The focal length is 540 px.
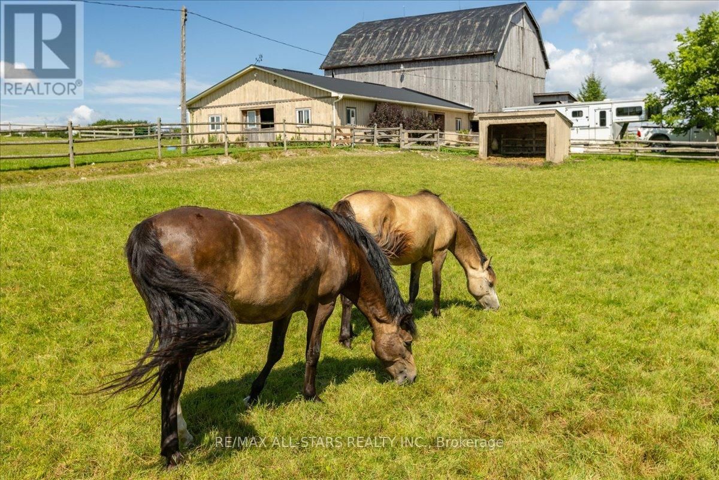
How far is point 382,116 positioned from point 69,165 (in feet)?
55.5

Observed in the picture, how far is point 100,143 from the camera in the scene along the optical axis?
112ft

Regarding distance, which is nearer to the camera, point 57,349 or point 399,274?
point 57,349

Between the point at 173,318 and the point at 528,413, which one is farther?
the point at 528,413

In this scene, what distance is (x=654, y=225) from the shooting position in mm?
11977

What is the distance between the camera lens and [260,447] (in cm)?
410

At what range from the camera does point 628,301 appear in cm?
724

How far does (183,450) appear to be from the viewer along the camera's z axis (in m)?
3.98

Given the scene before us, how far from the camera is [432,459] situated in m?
3.97

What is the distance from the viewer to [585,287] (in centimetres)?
792

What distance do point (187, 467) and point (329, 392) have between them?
1.49m

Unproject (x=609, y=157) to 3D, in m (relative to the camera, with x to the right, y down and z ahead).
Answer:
(12.19, -4.02, 26.55)

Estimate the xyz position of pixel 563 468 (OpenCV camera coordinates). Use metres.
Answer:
(1.42, 1.59, 3.78)

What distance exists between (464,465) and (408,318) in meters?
1.45

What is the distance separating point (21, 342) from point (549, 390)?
5.83 metres

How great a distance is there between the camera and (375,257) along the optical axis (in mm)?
4805

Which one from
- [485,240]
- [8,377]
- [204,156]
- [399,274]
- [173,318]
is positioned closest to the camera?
[173,318]

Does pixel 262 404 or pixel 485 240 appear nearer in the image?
pixel 262 404

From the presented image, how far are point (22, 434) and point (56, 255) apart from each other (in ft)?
15.9

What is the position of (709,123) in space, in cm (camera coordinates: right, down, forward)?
(1791, -596, 2780)

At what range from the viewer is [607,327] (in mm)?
6309

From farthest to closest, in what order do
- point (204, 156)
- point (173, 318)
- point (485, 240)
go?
1. point (204, 156)
2. point (485, 240)
3. point (173, 318)

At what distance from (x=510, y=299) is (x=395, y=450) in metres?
4.02
